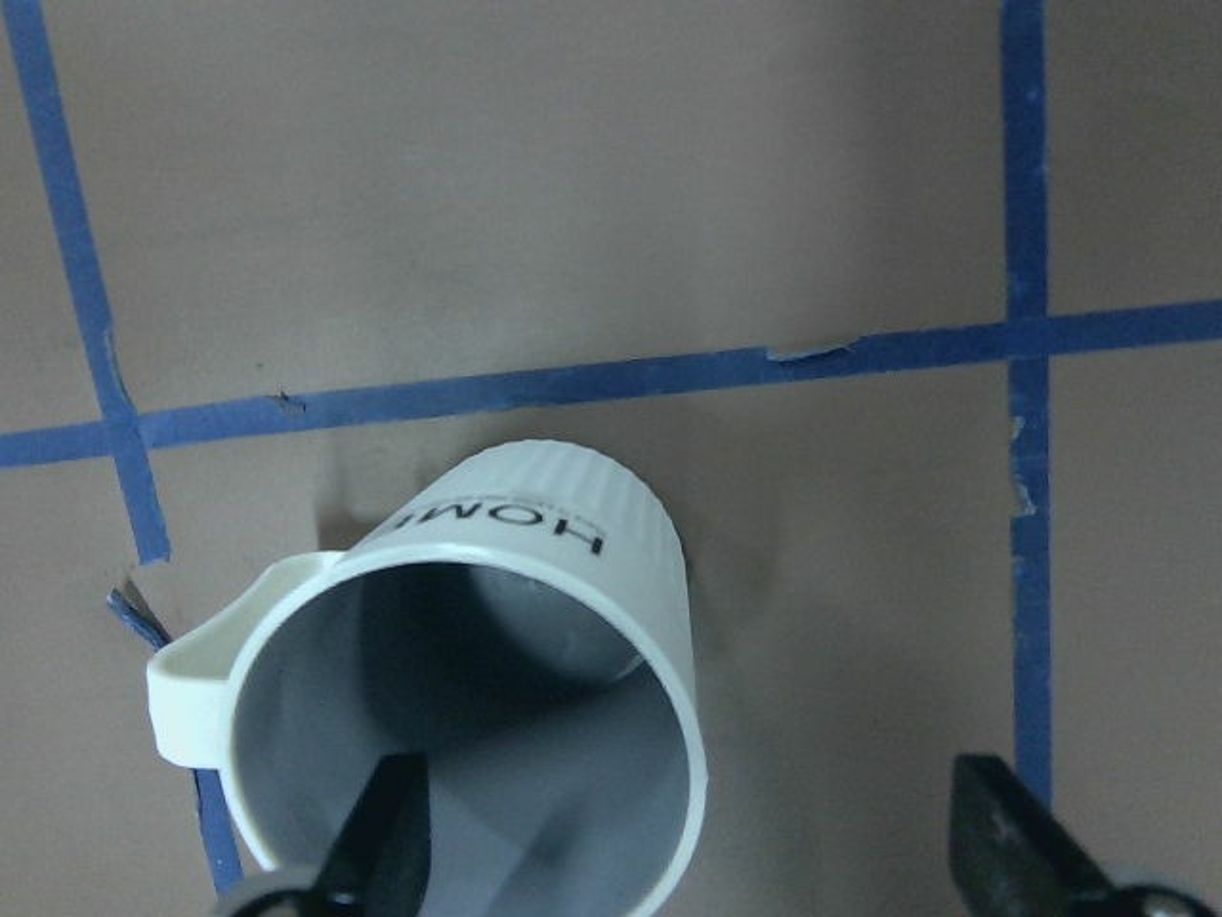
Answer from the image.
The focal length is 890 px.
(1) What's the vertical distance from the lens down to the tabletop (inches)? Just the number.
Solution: 9.0
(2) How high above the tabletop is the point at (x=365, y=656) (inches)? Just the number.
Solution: 1.6
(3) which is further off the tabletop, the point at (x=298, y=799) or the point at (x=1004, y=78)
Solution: point at (x=298, y=799)
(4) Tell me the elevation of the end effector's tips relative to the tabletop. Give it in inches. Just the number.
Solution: 3.3
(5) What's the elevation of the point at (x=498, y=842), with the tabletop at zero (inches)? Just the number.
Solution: 2.5
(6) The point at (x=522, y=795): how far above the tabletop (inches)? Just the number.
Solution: 1.8
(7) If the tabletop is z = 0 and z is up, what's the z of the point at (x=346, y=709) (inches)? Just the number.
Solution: 2.1
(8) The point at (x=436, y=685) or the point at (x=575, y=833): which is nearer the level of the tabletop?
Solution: point at (x=436, y=685)
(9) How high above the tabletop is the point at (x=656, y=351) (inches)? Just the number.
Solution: 0.0
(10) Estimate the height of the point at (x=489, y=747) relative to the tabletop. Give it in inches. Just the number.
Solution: 1.2
